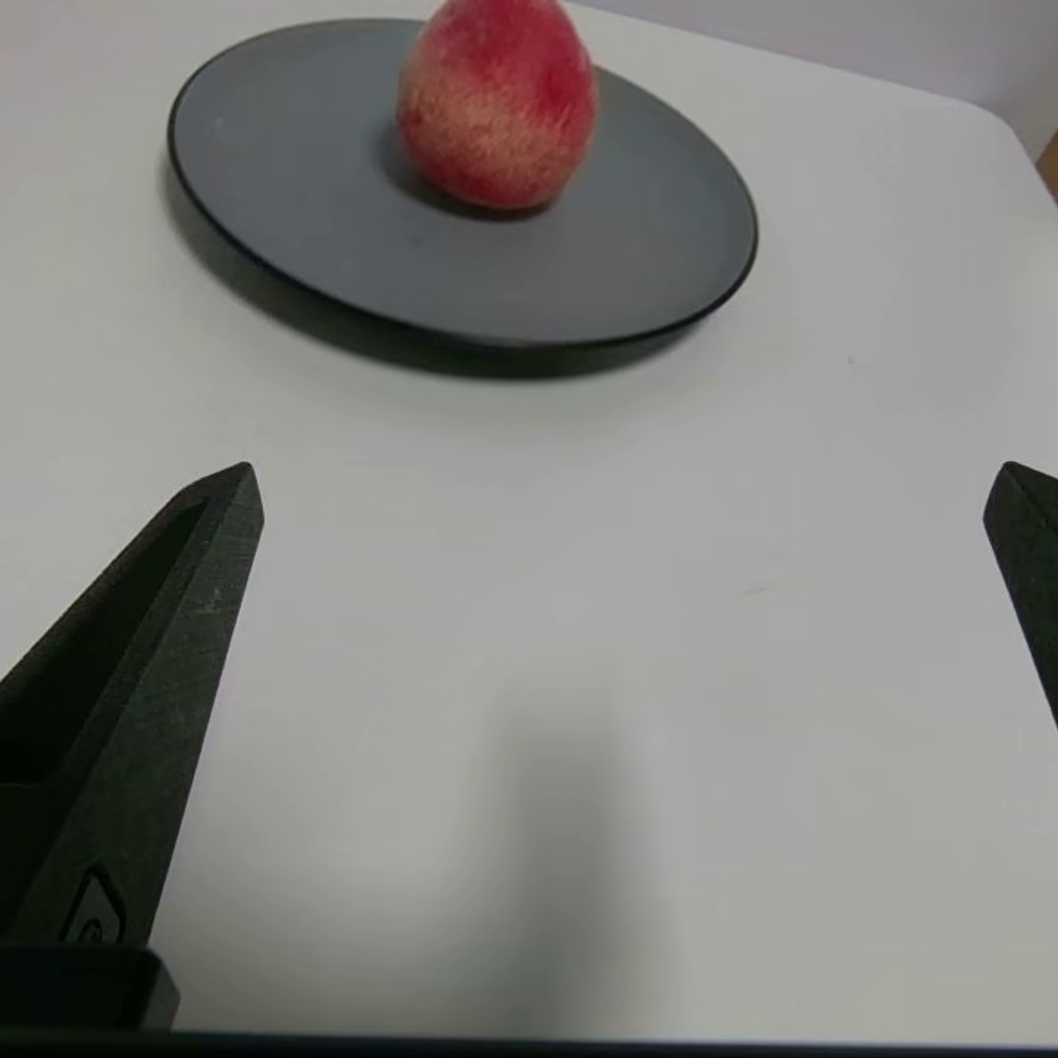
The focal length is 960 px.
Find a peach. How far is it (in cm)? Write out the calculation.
Pixel: (501, 75)
Edge pixels: (398, 105), (597, 105)
Span in the image = 597 - 398 = 199 px
Real span: about 7.2 cm
Depth = focal length * real span / span in the image = 960 * 7.2 / 199 = 34.7 cm
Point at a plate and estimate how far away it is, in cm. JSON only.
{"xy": [598, 269], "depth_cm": 36.2}
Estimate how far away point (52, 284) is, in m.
0.308
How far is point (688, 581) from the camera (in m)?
0.288
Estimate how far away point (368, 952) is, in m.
0.203
